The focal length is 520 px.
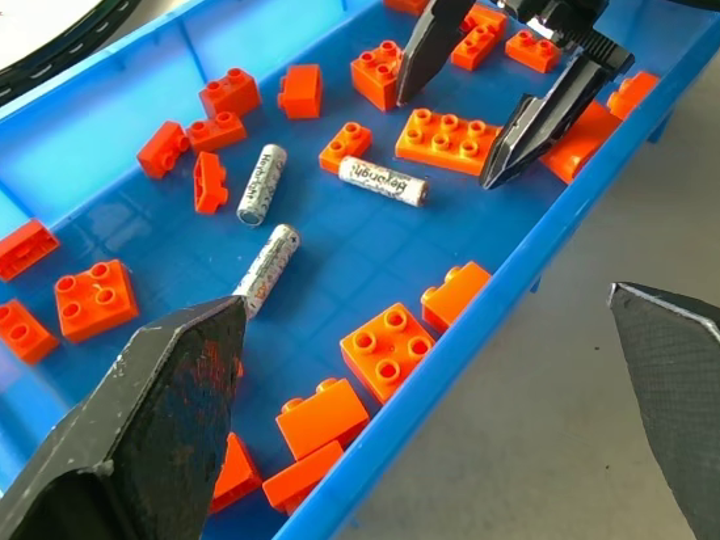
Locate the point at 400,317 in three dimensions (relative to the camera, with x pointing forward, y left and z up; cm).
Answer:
(19.6, -1.6, -1.8)

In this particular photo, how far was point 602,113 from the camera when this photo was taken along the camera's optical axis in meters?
0.244

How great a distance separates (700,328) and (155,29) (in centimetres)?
25.4

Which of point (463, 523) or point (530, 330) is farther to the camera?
point (530, 330)

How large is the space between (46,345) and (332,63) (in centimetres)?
20.7

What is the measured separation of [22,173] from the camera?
0.777ft

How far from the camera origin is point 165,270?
241 millimetres

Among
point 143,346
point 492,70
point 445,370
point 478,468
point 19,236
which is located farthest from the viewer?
point 492,70

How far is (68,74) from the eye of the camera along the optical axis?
9.14 inches

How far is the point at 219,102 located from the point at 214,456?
229 millimetres

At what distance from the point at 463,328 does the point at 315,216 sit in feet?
0.357

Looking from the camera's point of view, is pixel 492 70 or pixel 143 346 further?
pixel 492 70

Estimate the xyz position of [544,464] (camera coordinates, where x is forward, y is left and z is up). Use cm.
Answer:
(17.9, -6.6, -7.0)

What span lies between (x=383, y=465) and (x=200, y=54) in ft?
0.730

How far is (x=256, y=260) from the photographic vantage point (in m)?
0.224

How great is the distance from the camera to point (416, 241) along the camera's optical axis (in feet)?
0.755

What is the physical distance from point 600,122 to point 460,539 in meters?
0.191

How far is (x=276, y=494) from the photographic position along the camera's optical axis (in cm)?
16.8

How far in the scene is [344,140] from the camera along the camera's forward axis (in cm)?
25.9

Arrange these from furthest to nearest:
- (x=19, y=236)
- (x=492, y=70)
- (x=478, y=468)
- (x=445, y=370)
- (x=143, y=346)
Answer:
1. (x=492, y=70)
2. (x=19, y=236)
3. (x=478, y=468)
4. (x=445, y=370)
5. (x=143, y=346)

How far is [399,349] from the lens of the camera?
0.190m

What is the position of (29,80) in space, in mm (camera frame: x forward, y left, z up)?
(313, 195, 112)
